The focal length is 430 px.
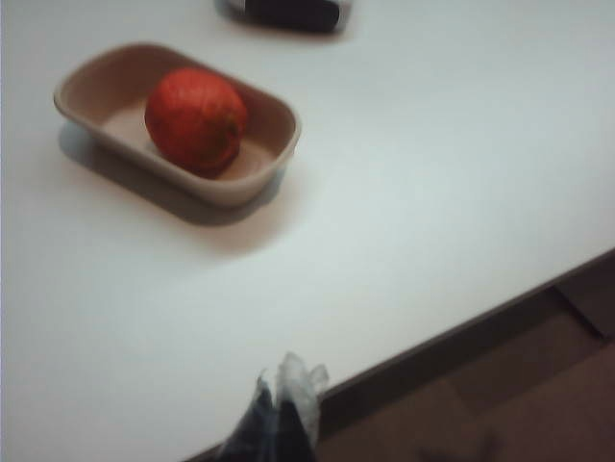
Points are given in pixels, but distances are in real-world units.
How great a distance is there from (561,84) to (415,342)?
0.376 meters

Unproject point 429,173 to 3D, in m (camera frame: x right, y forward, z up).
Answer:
(0.102, 0.394, 0.053)

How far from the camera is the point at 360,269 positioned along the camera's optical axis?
32.8 cm

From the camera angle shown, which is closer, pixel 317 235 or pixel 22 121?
pixel 317 235

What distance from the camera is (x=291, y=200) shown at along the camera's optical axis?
360 mm

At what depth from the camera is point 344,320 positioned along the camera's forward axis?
0.995 ft

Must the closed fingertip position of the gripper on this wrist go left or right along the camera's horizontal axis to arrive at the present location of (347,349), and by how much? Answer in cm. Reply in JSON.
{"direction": "right", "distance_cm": 3.0}

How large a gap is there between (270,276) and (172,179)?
0.104 metres

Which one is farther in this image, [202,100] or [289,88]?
[289,88]

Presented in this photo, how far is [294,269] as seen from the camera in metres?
0.323

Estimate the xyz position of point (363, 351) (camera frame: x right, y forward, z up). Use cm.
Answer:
(3.2, 29.2, -8.0)

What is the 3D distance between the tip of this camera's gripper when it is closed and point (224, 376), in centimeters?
19.2

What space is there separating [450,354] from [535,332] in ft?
0.802

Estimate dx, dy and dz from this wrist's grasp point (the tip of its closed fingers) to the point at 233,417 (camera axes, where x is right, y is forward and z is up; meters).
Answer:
(-0.039, 0.166, -0.072)

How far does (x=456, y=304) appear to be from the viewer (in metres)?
0.320

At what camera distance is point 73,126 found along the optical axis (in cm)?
38.2

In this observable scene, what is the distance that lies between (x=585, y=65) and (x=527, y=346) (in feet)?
2.562

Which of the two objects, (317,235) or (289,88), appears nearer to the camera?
(317,235)

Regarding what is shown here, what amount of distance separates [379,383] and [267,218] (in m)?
0.774

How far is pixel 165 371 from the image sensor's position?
27.2 centimetres

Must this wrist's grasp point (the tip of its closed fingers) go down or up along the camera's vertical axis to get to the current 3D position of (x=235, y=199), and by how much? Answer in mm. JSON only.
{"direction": "up", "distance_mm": 62}

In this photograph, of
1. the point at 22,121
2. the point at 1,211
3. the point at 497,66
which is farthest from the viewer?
the point at 497,66

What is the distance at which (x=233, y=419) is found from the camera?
26.0cm

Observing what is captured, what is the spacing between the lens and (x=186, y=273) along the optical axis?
312 millimetres

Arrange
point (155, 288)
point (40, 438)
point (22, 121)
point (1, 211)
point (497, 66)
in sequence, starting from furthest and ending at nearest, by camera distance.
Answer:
1. point (497, 66)
2. point (22, 121)
3. point (1, 211)
4. point (155, 288)
5. point (40, 438)

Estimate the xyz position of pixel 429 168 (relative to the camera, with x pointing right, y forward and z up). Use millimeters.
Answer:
(103, 397, 58)

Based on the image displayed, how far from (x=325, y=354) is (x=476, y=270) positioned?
0.452 ft
